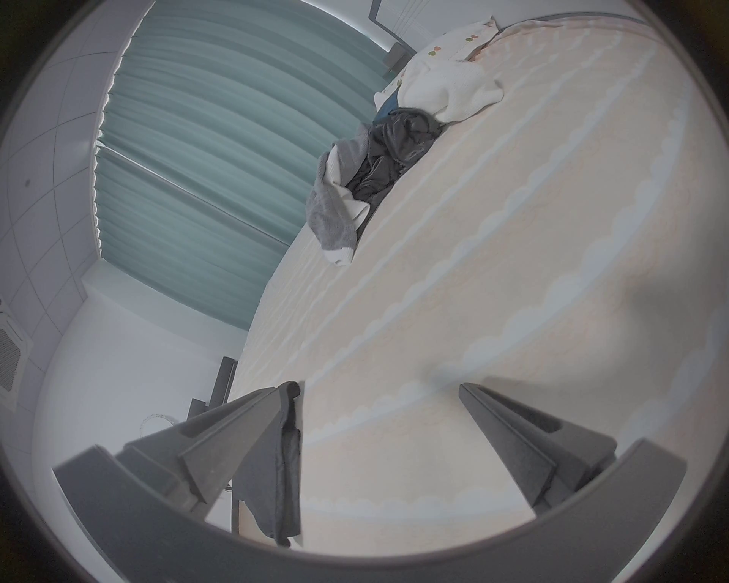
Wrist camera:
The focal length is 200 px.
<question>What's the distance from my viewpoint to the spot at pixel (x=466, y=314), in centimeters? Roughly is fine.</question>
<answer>The spot at pixel (x=466, y=314) sits about 12 cm away.</answer>
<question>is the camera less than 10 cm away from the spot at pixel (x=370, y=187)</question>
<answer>No</answer>
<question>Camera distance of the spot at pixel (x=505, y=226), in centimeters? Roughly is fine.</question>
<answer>Approximately 12 cm.</answer>
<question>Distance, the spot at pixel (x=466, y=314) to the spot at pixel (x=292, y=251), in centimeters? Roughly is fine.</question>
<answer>111 cm</answer>
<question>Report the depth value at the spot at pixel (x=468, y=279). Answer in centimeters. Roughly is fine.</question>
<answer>Roughly 13 cm from the viewpoint.</answer>
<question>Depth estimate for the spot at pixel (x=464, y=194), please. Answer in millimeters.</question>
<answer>Roughly 169 mm from the viewpoint.</answer>
